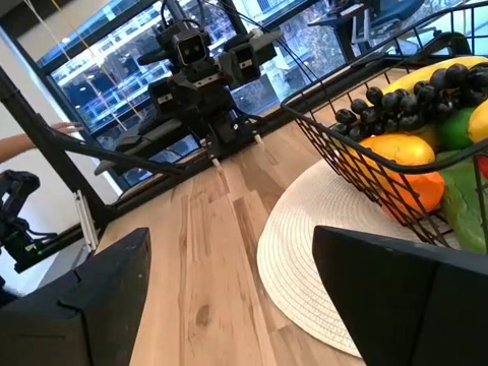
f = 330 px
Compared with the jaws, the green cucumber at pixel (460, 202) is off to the right.
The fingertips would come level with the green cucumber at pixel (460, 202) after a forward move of 140 millimeters.
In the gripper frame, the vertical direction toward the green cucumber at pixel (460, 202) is down.
